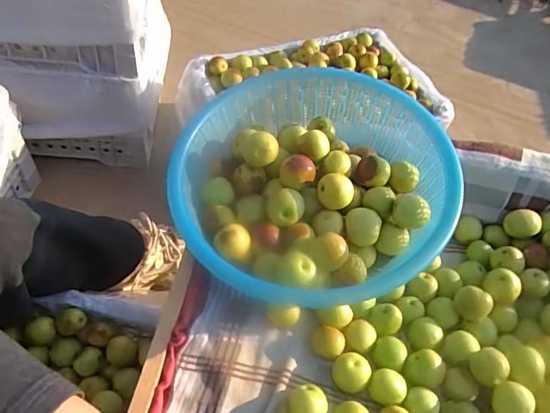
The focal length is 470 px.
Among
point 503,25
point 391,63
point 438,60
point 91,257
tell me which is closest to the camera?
point 91,257

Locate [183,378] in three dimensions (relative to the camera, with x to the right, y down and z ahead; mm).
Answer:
(-82, 155, 425)

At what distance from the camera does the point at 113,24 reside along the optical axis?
0.696 m

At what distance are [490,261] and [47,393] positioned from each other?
431mm

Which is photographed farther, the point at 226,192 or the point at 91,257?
the point at 91,257

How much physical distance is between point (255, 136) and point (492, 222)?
0.293m

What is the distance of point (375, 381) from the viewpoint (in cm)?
42.9

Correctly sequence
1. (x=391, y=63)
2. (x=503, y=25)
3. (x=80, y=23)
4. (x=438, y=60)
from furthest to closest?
(x=503, y=25), (x=438, y=60), (x=391, y=63), (x=80, y=23)

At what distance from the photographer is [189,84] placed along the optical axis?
82.8 centimetres

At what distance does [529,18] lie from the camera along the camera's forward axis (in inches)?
59.14

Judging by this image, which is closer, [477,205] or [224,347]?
[224,347]

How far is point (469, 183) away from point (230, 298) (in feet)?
0.967

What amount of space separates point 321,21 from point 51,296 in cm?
104.7

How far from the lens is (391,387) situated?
0.423m

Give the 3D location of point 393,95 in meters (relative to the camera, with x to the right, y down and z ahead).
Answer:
(0.128, -0.119, 0.512)

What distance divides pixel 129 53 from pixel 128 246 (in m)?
0.306

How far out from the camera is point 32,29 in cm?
68.0

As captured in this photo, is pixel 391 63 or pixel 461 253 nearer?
pixel 461 253

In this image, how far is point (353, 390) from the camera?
42.7 centimetres

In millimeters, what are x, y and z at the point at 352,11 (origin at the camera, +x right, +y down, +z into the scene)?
(214, -541, 1316)

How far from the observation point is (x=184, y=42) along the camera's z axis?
1238mm

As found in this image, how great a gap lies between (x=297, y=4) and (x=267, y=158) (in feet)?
3.276

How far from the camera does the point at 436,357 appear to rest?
441 mm
